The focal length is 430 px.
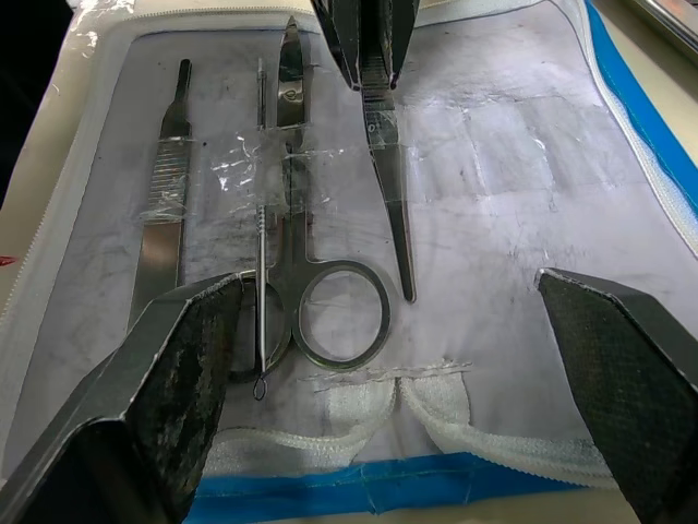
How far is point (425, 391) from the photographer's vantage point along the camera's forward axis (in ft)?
0.294

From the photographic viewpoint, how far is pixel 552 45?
0.463 ft

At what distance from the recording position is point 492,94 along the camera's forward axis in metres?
0.133

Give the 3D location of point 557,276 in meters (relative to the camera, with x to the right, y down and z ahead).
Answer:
(0.047, 0.004, 0.094)

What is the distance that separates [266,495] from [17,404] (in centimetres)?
5.5

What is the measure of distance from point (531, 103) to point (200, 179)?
10.1 cm

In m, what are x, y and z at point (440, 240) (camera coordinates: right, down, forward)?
(0.023, -0.005, 0.108)

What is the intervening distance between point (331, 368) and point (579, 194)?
3.16 inches

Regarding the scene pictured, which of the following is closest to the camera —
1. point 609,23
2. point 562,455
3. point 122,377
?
point 122,377

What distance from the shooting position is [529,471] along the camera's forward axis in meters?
0.079

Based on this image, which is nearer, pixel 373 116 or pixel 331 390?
pixel 331 390

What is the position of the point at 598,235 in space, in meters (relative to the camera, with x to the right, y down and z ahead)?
(0.064, -0.006, 0.108)

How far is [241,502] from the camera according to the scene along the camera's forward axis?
0.080 m

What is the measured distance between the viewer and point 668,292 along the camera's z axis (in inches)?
3.89

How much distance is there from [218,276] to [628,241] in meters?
0.102

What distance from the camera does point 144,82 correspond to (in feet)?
0.465

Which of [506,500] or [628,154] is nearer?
[506,500]

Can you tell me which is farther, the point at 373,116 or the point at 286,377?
the point at 373,116

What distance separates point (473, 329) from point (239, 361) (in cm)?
5.4

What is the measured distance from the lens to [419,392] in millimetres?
89

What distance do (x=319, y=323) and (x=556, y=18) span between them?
13.7 cm

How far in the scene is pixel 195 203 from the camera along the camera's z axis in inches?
4.54

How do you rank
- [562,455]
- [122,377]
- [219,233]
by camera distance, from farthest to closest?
[219,233] → [562,455] → [122,377]
